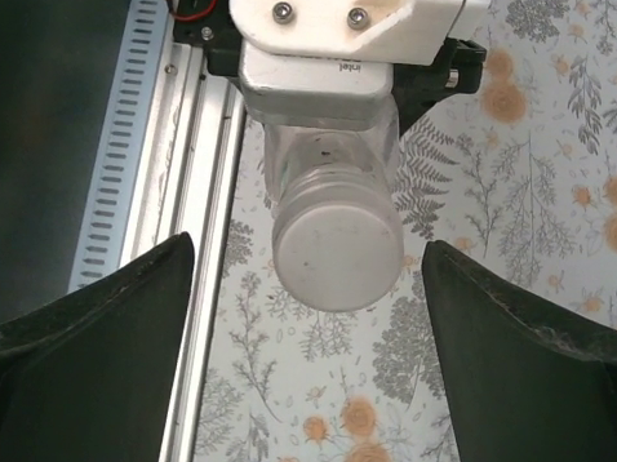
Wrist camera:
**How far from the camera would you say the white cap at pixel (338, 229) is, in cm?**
14.5

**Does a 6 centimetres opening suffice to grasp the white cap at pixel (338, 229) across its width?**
Yes

